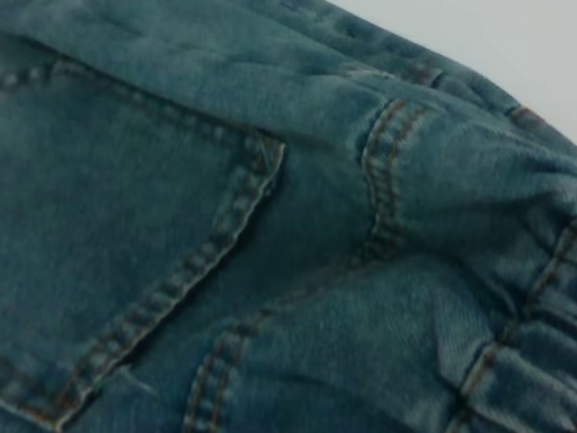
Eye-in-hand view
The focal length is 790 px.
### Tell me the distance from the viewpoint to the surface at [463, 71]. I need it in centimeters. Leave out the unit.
28.4

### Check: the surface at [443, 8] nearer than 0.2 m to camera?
no

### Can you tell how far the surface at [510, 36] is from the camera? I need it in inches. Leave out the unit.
11.6

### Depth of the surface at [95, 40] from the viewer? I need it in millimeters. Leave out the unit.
299

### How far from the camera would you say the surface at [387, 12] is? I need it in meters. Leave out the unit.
0.305

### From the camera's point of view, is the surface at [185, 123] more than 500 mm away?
no

